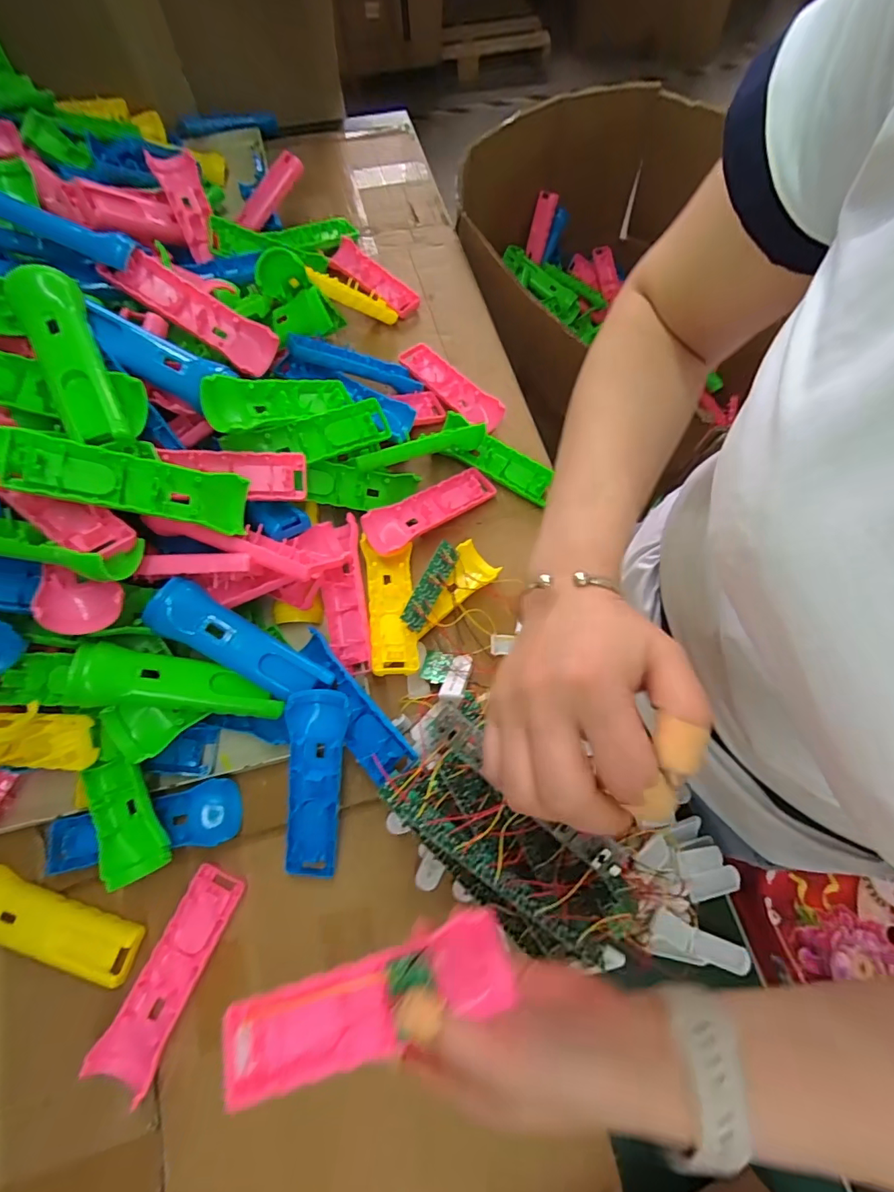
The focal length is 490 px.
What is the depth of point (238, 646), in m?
0.41
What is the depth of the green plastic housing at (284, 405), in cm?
47.0
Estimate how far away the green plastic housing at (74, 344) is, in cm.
37.2
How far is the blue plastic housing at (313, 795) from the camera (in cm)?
41.5
